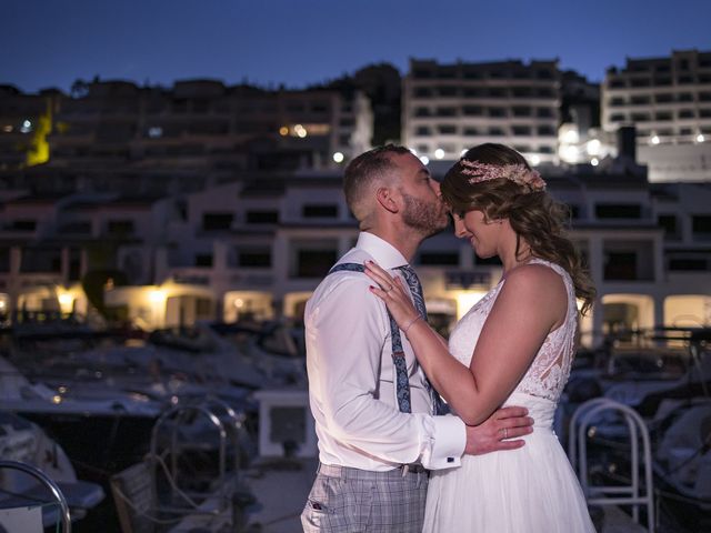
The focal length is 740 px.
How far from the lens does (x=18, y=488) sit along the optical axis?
6891 mm

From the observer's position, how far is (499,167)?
2.69 metres

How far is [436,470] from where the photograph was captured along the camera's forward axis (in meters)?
2.64

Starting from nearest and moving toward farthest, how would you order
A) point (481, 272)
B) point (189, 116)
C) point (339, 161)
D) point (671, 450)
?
point (671, 450)
point (481, 272)
point (339, 161)
point (189, 116)

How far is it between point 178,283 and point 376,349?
35.9m

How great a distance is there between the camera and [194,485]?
9.66 metres

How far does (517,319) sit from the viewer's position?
244cm

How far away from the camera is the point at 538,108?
6825 centimetres

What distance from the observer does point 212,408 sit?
11359 mm

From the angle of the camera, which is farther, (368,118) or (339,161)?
(368,118)

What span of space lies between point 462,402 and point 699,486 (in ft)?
21.6

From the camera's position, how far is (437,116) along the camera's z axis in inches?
2687

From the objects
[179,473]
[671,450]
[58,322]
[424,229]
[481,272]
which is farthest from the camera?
[481,272]

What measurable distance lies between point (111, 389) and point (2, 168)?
49620 millimetres

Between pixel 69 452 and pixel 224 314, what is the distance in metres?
27.0

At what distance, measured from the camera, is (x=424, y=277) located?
35094mm

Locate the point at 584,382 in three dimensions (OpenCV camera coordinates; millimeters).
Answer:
(4124, 2087, 13250)

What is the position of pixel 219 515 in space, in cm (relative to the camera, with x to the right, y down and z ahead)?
(-111, 204, 604)

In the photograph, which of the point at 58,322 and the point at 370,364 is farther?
the point at 58,322

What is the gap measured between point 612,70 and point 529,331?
76606 millimetres

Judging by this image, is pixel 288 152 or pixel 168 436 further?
pixel 288 152

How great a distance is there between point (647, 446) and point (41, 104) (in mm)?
72027

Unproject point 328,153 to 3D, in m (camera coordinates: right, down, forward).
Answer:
(-2.27, -9.42, 61.59)
